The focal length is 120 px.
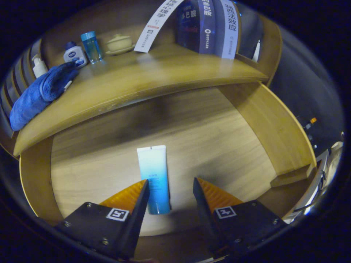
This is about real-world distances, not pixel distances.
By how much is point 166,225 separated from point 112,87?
249mm

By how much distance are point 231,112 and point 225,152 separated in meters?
0.114

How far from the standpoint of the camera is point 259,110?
0.186m

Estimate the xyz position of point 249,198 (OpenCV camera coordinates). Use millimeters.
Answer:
(142, 142, 158)

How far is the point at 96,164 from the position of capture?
0.185 metres

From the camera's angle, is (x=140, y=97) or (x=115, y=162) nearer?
(x=140, y=97)

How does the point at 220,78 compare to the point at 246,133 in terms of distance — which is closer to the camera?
the point at 220,78

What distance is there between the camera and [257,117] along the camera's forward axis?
19.7 centimetres

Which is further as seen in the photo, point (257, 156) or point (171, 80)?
point (257, 156)

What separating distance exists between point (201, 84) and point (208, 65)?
66 millimetres

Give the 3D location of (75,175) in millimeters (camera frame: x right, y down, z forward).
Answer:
(-209, 104, 166)

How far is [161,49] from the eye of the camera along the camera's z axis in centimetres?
22.9

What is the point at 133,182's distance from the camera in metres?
0.174

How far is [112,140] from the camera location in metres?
0.212

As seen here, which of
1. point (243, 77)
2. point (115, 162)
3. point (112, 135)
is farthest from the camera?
point (112, 135)

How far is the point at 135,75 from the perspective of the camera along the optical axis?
14.0 cm

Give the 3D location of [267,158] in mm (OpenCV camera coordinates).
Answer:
(202, 65, 196)

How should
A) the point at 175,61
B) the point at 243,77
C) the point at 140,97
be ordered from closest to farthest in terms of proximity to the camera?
the point at 140,97
the point at 243,77
the point at 175,61

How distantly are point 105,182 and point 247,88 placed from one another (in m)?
0.337

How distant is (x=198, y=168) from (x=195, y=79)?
15.5 cm

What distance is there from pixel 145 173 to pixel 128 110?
0.163 metres

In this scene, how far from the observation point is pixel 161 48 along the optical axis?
0.239 metres

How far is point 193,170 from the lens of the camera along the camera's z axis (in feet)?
0.618
